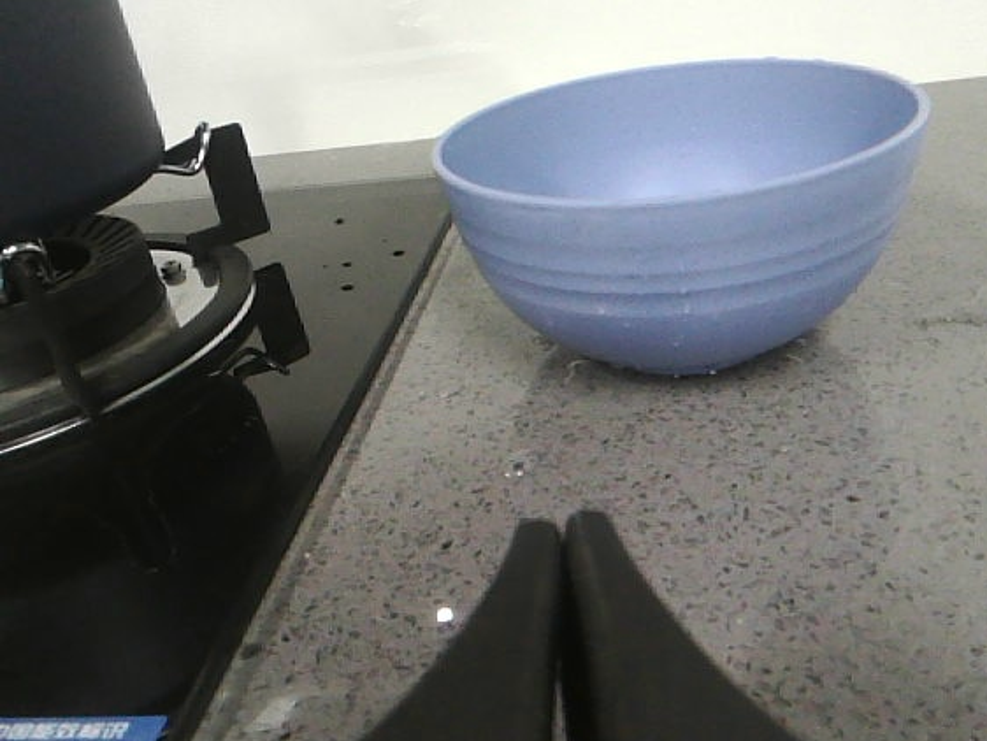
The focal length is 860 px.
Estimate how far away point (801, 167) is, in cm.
31.9
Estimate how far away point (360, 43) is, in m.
0.547
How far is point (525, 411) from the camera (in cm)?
26.9
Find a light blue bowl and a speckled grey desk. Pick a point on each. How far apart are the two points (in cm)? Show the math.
Light blue bowl: pixel (685, 206), depth ≈ 20.4 cm
Speckled grey desk: pixel (877, 524), depth ≈ 20.8 cm
Offset across the image ≈ 8.9 cm
Depth offset = 20.8 - 20.4 = 0.4 cm
Straight-line distance = √(offset across the image² + depth offset²) = √(8.9² + 0.4²) = 8.9 cm
